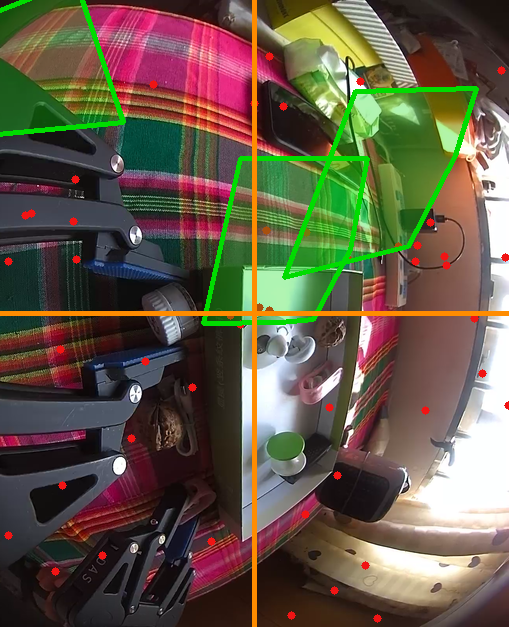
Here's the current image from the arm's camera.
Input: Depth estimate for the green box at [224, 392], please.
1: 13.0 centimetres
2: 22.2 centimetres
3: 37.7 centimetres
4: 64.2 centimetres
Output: 1
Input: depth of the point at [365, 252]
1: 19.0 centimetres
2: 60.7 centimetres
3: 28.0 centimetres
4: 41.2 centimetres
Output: 3
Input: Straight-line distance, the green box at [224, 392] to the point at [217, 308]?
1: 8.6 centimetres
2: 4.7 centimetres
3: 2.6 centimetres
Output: 2
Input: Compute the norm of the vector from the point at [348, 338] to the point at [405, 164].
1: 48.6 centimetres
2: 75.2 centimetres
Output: 1
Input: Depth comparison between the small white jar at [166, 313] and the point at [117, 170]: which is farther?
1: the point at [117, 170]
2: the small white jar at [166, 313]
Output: 2
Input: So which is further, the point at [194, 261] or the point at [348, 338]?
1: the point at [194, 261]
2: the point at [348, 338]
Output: 2
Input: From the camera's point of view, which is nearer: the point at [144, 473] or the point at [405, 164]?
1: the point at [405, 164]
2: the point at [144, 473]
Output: 2
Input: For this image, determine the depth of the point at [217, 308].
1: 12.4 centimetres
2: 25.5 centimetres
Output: 1
